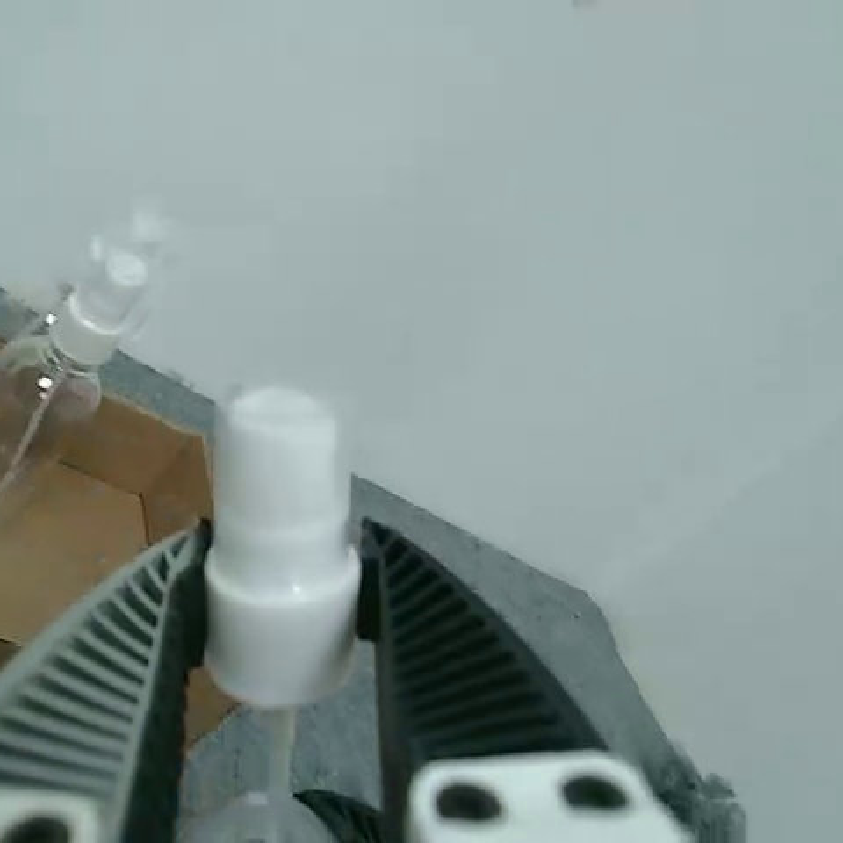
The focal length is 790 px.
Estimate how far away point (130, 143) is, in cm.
46.0
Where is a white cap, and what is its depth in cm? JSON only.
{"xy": [281, 569], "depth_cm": 11.4}
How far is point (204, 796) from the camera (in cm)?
31.7
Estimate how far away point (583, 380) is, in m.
0.66
